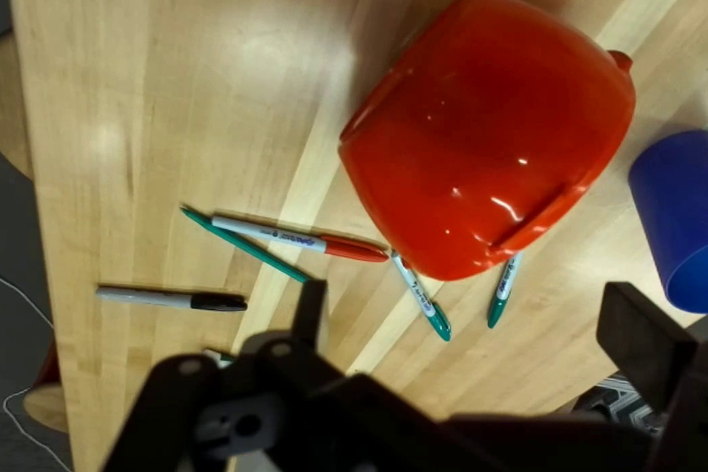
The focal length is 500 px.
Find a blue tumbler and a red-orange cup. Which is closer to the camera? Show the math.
Blue tumbler: pixel (699, 209), depth: about 27.9 cm
Red-orange cup: pixel (488, 143), depth: about 19.6 cm
Comparison: 19.6 < 27.9
Closer to the camera: red-orange cup
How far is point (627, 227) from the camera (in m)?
0.40
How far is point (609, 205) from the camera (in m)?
0.38
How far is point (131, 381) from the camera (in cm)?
59.2
